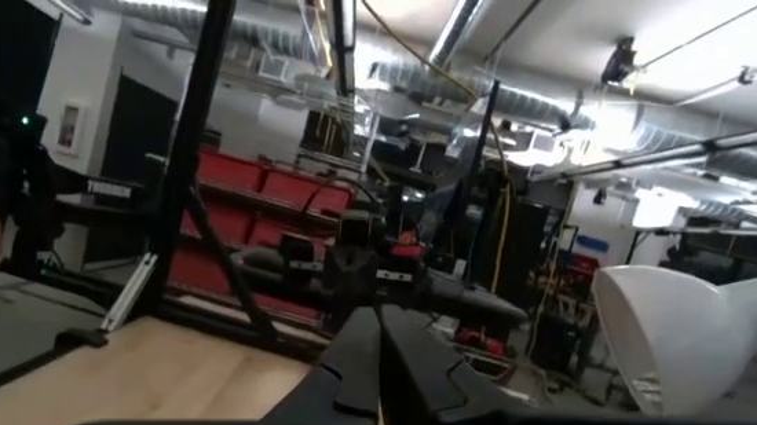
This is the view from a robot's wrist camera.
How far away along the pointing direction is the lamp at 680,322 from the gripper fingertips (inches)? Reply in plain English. Only counting the approach direction, the lamp at 680,322 is forward of the fingertip plane by 7.5 inches.
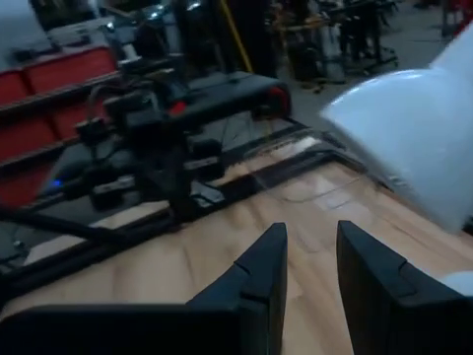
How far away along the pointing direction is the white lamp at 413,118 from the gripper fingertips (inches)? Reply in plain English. Only counting the approach direction, the white lamp at 413,118 is forward of the fingertip plane by 4.1 inches.
